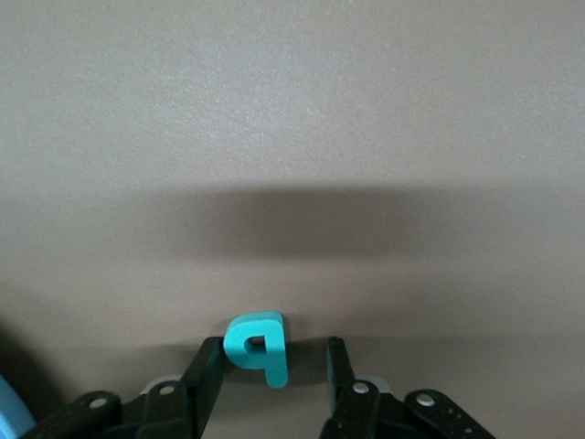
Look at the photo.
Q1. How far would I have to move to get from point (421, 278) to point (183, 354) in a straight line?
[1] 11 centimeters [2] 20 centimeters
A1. 1

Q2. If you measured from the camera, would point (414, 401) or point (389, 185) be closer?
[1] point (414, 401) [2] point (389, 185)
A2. 1

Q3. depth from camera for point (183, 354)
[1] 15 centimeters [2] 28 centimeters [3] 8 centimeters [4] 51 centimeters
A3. 1

